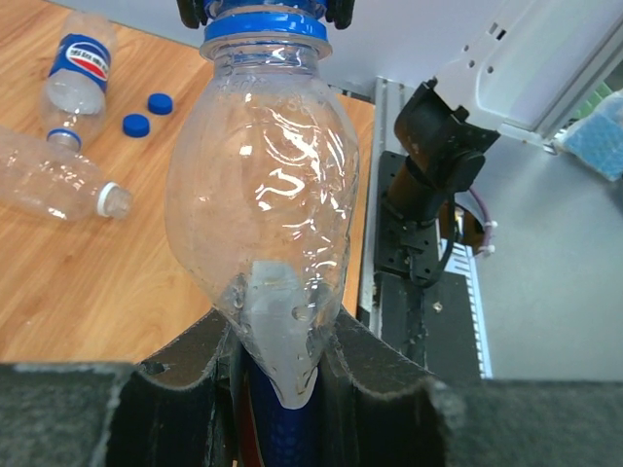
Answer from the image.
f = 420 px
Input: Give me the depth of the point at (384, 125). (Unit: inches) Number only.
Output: 24.7
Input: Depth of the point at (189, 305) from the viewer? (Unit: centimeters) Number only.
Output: 35.5
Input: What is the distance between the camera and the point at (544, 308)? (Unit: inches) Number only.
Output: 18.5
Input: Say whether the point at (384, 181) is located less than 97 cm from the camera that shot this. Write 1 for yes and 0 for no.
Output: 1
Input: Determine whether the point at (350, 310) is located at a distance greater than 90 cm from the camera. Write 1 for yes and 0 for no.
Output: 0
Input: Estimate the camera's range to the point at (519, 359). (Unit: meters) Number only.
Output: 0.415
